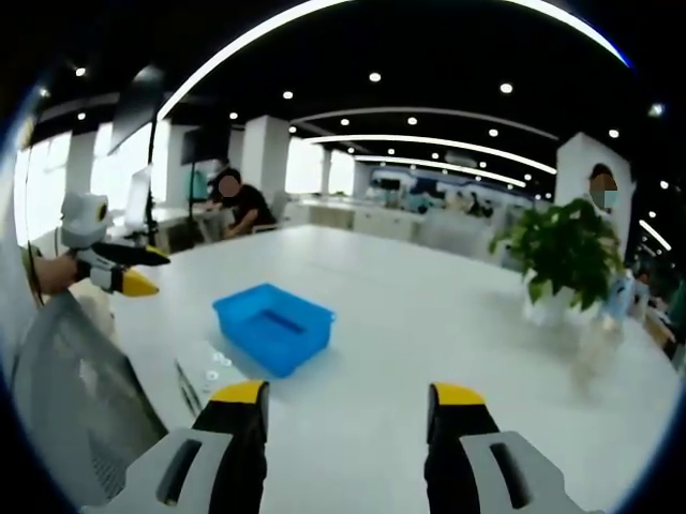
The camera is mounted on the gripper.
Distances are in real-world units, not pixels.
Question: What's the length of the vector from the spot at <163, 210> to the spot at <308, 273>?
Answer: My estimate is 3.06 m.

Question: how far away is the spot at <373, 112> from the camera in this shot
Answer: 3.56 m, roughly.

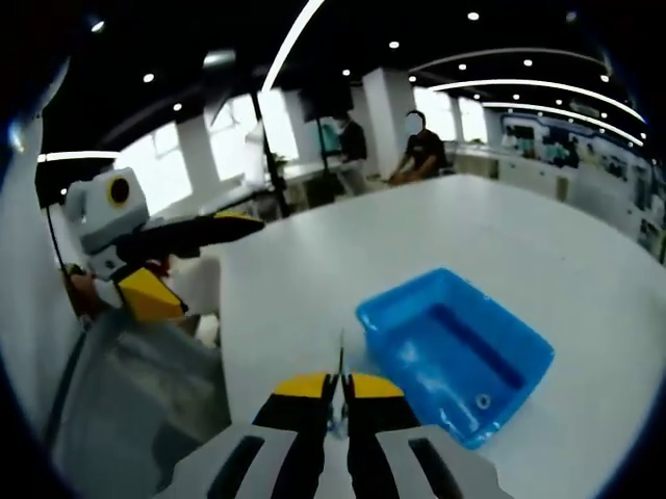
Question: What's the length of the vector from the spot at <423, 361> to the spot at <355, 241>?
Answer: My estimate is 0.31 m.

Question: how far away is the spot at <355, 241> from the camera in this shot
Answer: 0.47 m, roughly.

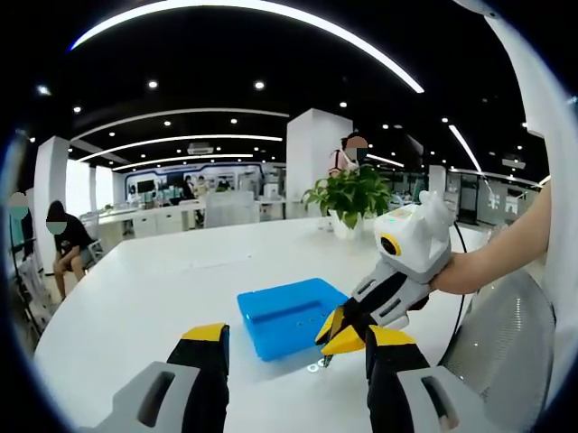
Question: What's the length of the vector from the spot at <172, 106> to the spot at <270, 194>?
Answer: My estimate is 2.74 m.

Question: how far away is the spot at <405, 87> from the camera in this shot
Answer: 1.92 m, roughly.

